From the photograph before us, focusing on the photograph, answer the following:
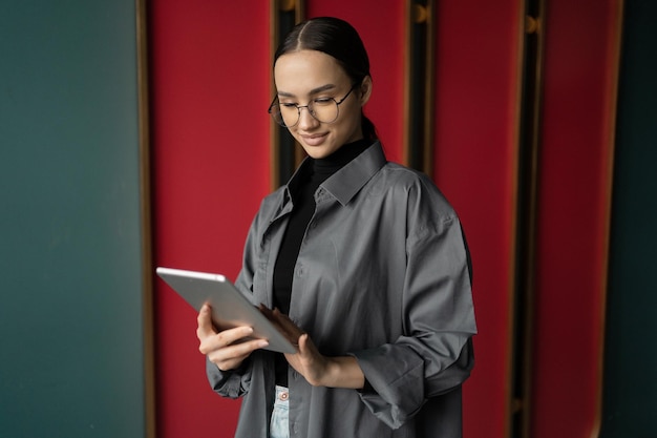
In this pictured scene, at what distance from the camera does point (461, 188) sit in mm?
2334

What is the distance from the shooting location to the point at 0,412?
1553 millimetres

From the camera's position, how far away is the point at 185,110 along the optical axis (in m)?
1.74

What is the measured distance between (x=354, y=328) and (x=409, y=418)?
0.60 feet

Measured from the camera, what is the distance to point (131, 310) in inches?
67.6

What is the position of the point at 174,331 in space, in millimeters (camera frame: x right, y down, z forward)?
(-459, 335, 1791)

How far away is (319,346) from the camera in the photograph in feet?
3.59

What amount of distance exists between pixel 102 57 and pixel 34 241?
52 centimetres

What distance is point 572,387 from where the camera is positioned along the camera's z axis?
2.88 metres

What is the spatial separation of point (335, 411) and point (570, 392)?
7.13ft

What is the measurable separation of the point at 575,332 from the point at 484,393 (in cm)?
65

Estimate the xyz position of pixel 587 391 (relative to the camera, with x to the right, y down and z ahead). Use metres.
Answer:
(1.27, 0.84, 2.94)

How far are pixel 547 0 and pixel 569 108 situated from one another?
477 millimetres

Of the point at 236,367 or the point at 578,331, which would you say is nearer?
the point at 236,367

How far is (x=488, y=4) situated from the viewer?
2305 mm

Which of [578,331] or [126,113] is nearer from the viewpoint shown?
[126,113]

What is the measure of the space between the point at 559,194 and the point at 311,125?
1930 mm

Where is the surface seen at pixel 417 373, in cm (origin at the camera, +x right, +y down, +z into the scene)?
(15, 26, 100)

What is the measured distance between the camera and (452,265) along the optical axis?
1.03m

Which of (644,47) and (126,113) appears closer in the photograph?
(126,113)

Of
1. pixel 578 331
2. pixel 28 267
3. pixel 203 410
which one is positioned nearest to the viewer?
pixel 28 267

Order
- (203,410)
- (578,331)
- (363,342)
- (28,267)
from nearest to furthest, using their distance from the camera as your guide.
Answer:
(363,342) < (28,267) < (203,410) < (578,331)

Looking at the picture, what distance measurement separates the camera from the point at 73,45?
1.58m
